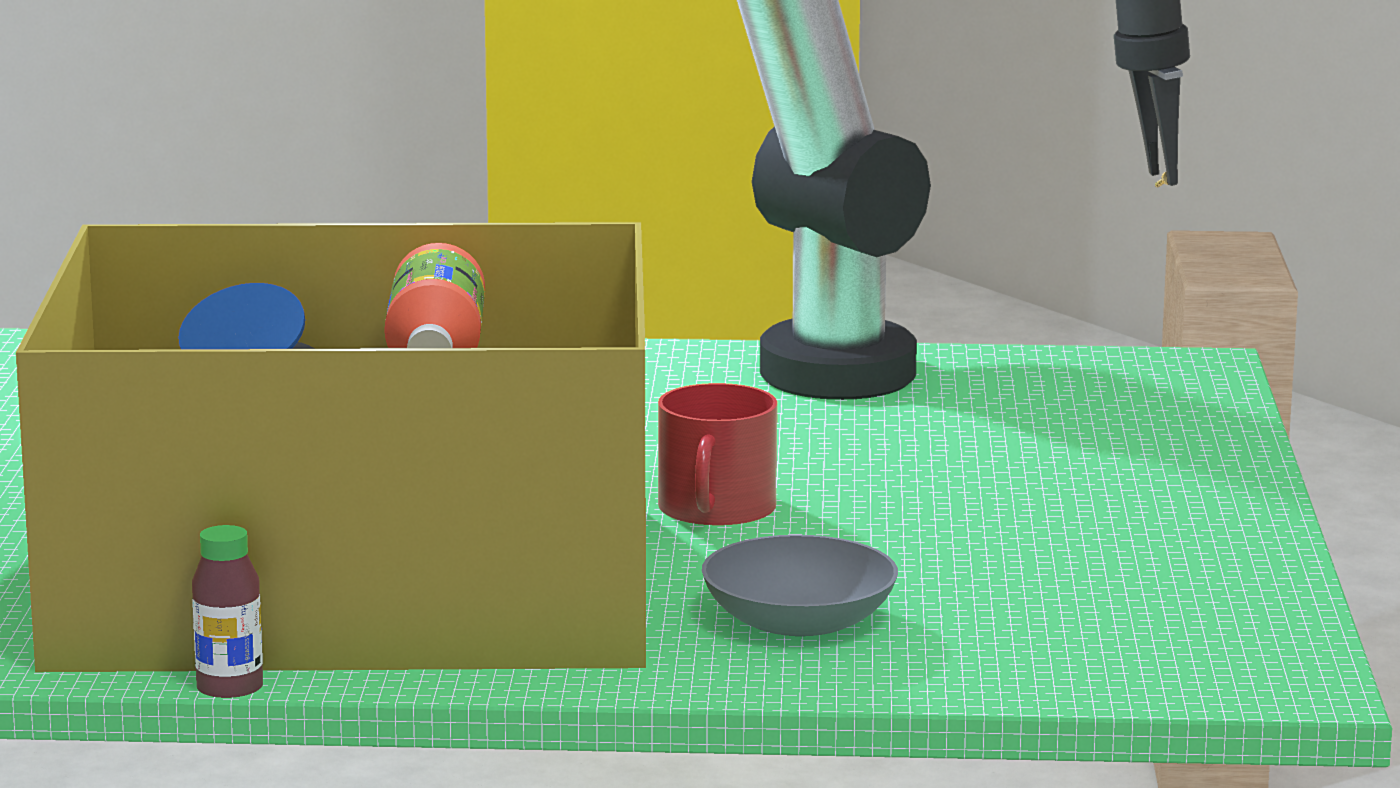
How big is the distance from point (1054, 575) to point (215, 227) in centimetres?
64.7

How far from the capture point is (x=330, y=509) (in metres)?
2.262

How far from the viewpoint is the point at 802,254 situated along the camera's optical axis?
9.295ft

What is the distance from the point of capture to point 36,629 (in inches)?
89.87

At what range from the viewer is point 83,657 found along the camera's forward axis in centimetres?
229.0

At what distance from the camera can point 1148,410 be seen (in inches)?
110.52

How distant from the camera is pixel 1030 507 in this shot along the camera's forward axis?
259.4 cm

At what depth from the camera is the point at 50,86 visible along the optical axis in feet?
15.923

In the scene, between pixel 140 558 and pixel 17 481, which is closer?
pixel 140 558

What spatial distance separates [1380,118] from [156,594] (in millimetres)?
2982

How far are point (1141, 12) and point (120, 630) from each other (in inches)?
46.14

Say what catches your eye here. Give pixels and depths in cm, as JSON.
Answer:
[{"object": "bowl", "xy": [799, 582], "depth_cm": 242.2}]

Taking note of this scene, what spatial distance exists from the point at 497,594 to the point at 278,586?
0.142 meters

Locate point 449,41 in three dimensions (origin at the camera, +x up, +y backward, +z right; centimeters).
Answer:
(52.9, -525.4, -37.6)

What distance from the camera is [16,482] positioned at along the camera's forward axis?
2638 mm

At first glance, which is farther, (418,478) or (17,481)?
(17,481)

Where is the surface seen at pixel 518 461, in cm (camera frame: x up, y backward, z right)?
(-4.3, -225.5, -11.7)

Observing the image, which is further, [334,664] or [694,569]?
[694,569]
